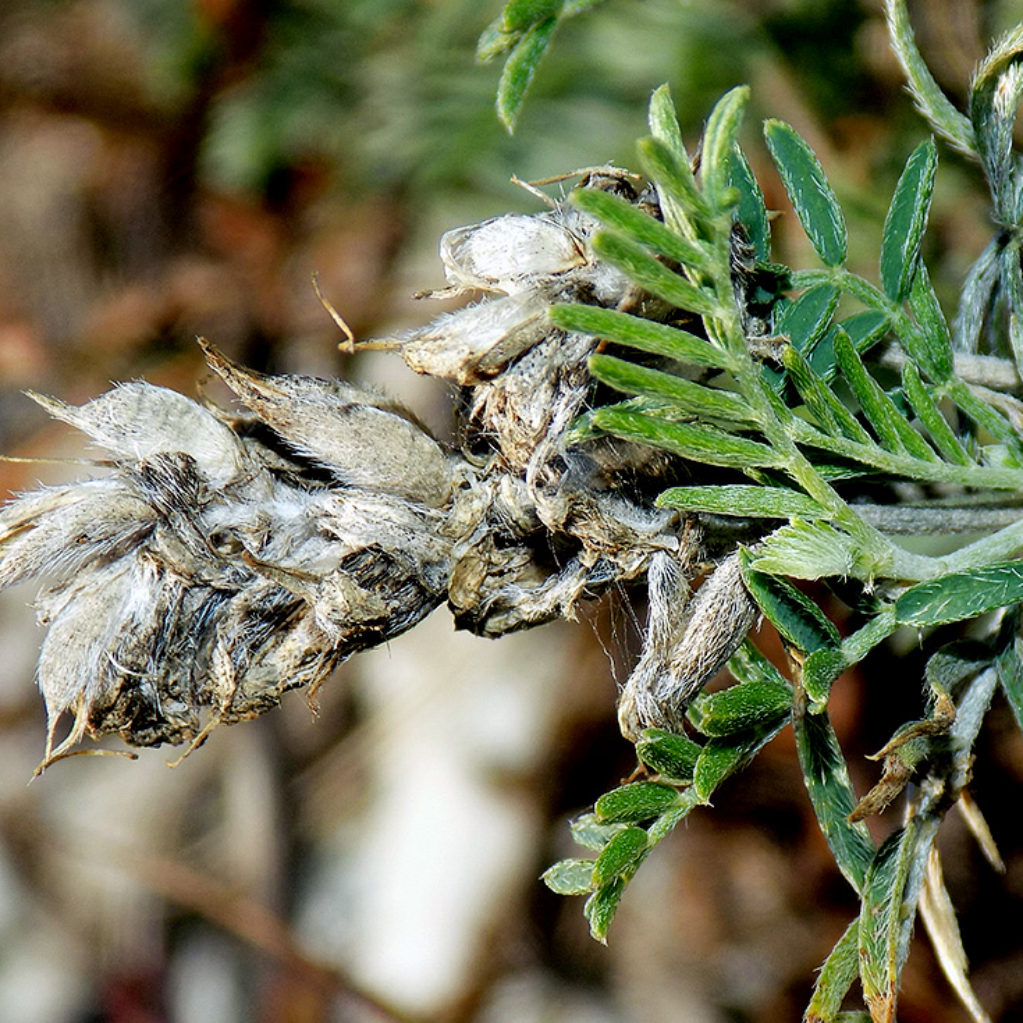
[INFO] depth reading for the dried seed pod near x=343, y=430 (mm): 82
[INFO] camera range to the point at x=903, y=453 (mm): 85
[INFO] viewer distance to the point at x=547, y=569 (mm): 87
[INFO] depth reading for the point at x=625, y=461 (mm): 82
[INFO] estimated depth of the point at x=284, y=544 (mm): 82
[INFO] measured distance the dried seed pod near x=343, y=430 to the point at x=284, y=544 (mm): 7
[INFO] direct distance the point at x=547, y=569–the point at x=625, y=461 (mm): 8
